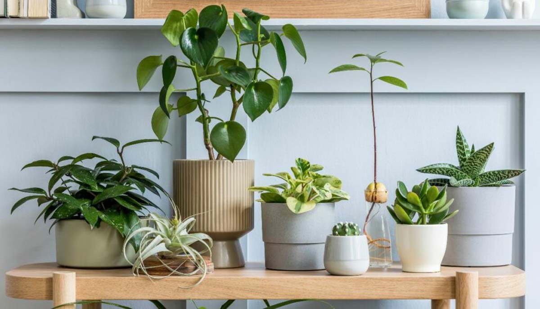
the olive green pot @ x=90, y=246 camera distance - 1.68 m
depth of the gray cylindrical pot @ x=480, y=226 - 1.72 m
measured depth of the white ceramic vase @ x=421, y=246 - 1.64 m
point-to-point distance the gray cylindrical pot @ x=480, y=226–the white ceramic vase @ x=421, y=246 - 0.14 m
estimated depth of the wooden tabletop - 1.59 m
